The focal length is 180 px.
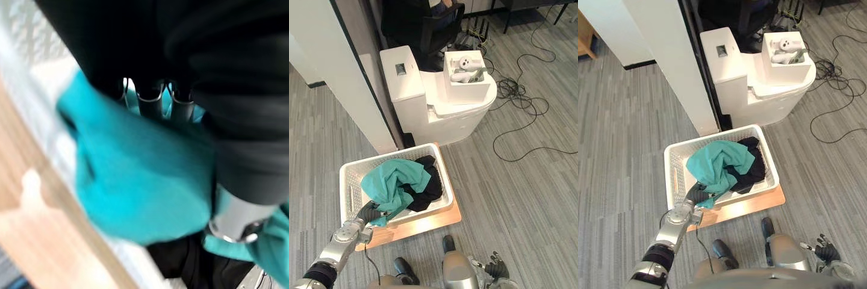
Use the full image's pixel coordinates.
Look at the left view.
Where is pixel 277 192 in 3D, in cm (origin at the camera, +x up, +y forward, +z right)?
(-1.8, 6.3, 5.0)

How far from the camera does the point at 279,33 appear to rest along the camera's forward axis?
0.122 ft

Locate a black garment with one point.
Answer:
(180, 265)

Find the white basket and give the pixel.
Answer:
(35,67)

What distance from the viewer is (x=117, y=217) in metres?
0.09

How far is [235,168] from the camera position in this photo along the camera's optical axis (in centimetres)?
6.5

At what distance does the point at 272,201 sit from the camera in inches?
2.61

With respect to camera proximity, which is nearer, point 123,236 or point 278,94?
point 278,94

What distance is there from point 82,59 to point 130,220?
0.08 m

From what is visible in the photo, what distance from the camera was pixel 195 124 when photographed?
107mm

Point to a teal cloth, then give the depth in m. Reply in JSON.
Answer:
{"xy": [136, 180], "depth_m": 0.092}

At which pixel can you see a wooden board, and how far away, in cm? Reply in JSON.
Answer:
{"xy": [11, 199], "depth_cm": 22.4}

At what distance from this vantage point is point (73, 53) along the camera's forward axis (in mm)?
81

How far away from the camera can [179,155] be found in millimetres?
90

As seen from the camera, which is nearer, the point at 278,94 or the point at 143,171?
the point at 278,94

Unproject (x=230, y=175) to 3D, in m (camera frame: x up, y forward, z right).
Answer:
(-0.013, 0.069, 0.035)

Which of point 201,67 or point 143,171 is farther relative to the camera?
point 143,171

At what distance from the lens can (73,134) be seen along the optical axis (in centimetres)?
10.4

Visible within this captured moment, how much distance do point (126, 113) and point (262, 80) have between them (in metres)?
0.07

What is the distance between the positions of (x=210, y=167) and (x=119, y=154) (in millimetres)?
47

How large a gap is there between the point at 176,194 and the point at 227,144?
3.9cm
